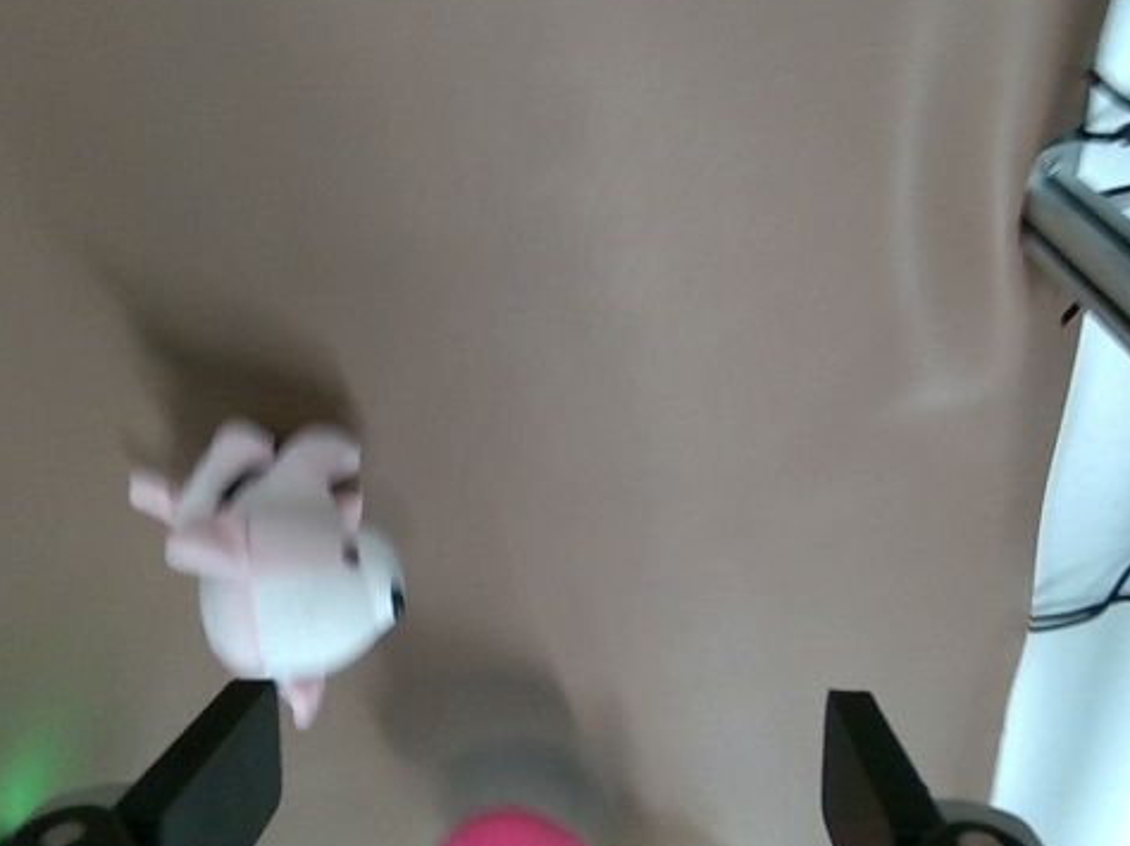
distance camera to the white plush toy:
0.49 m
